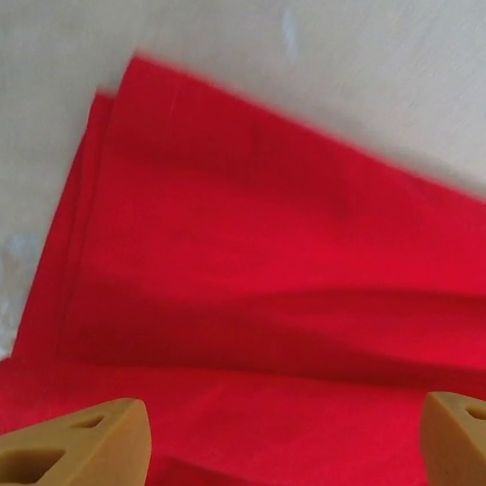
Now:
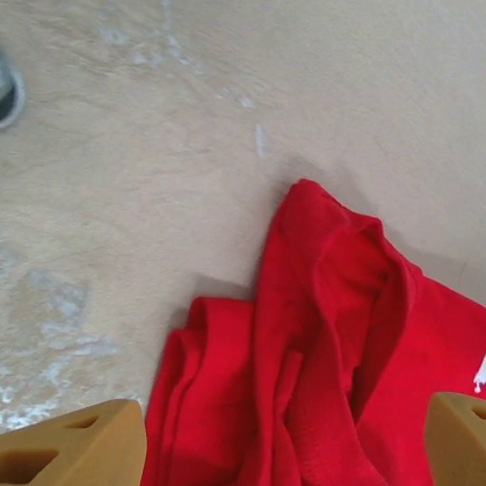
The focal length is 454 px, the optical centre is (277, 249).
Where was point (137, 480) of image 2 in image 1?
on the gripper
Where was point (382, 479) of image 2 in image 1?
out of view
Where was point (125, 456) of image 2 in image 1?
on the gripper
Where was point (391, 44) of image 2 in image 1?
out of view
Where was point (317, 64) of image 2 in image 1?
out of view
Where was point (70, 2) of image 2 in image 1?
out of view
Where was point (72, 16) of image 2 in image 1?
out of view
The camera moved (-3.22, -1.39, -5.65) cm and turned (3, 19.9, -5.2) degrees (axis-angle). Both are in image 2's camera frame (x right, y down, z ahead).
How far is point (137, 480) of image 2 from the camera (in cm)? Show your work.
Match in image 1: it moves with the camera, so can't triangulate
Depth by eye: about 9.1 cm
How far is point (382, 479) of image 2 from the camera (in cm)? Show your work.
Match in image 1: out of view, so can't triangulate
Depth by eye: about 19.4 cm
